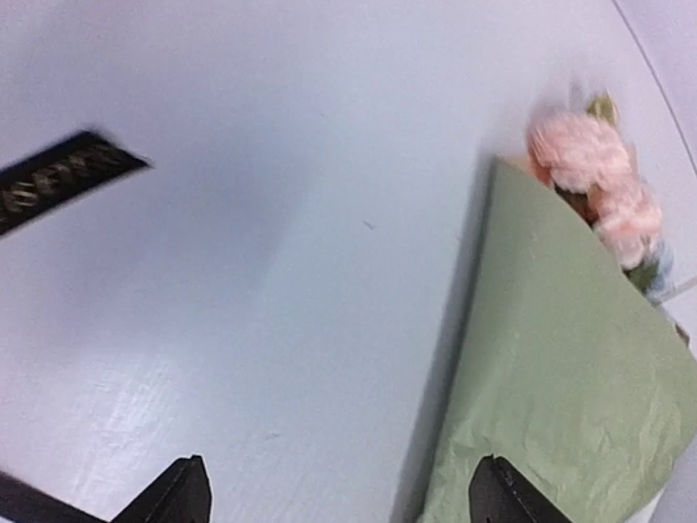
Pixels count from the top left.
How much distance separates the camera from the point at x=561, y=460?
26.6 cm.
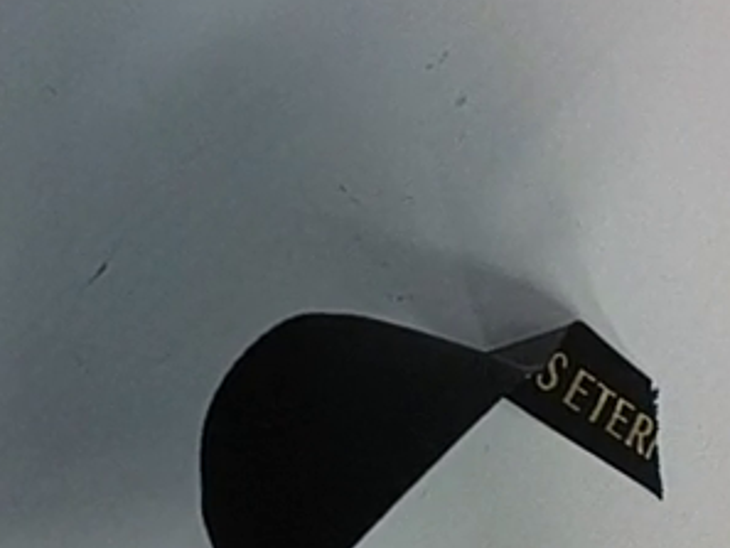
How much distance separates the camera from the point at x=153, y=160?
16.6 cm.
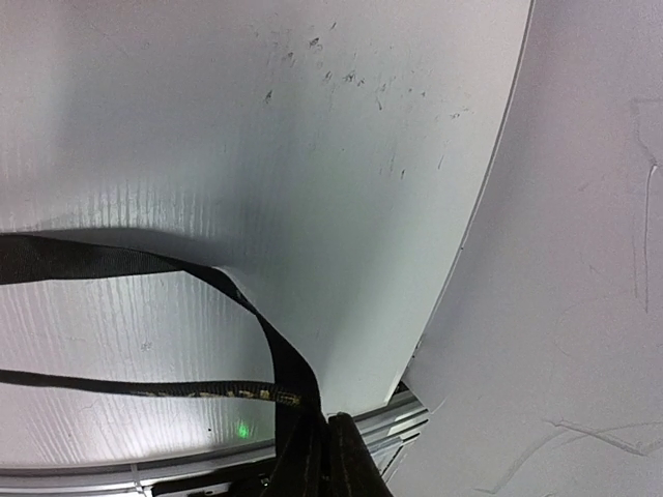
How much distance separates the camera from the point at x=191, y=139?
14.2 cm.
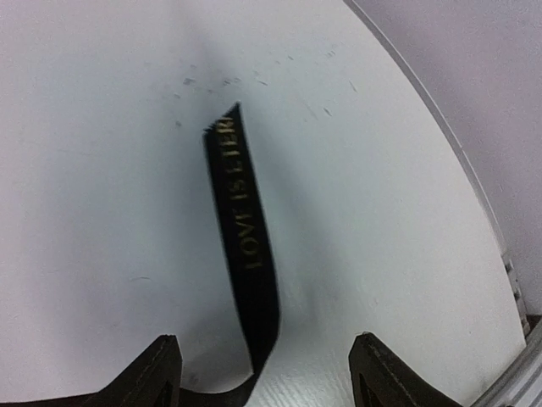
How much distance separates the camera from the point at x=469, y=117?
17.7 cm.
